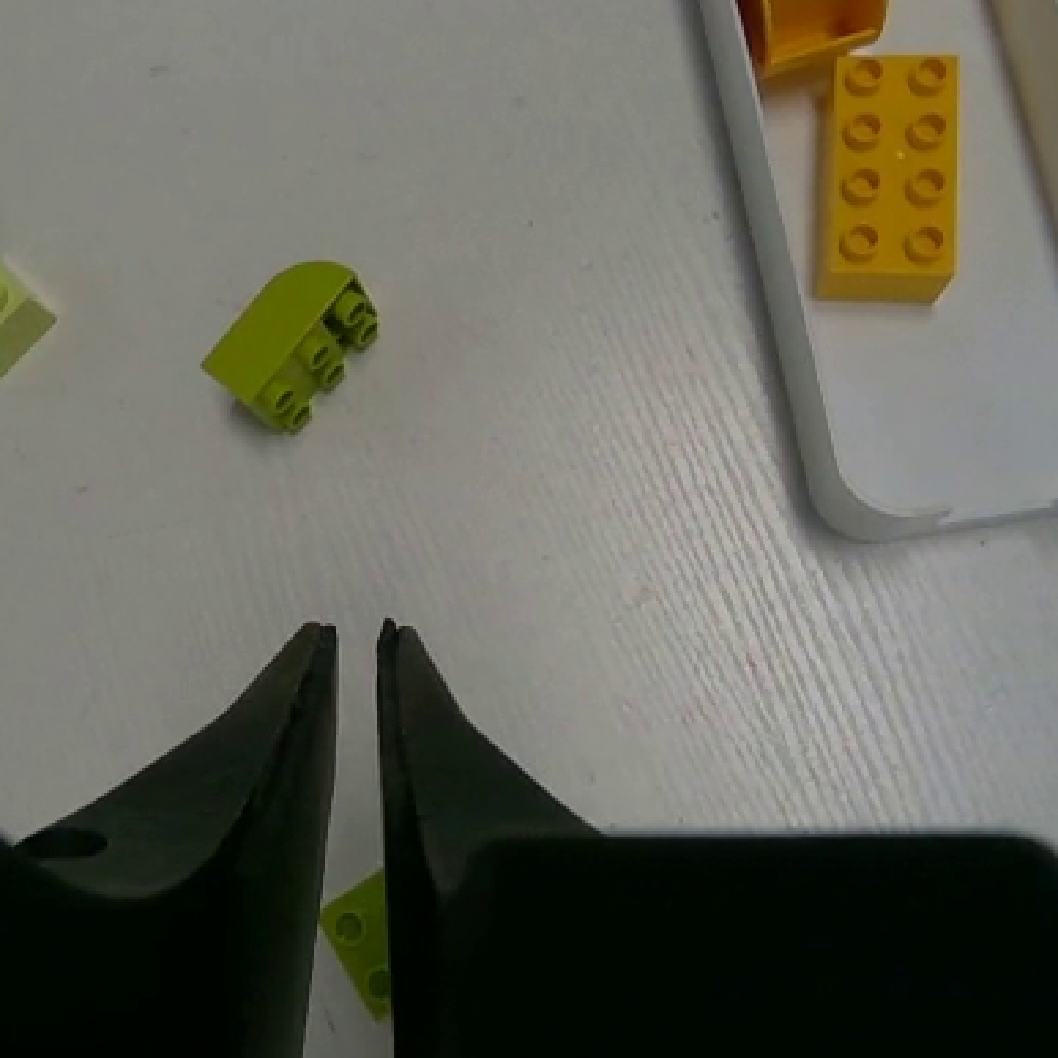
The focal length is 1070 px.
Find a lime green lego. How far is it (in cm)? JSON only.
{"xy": [288, 345], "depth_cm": 29.5}
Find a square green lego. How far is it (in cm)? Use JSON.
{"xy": [356, 919], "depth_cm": 27.9}
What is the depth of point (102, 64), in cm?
36.1
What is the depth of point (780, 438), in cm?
29.6
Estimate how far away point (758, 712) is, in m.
0.283
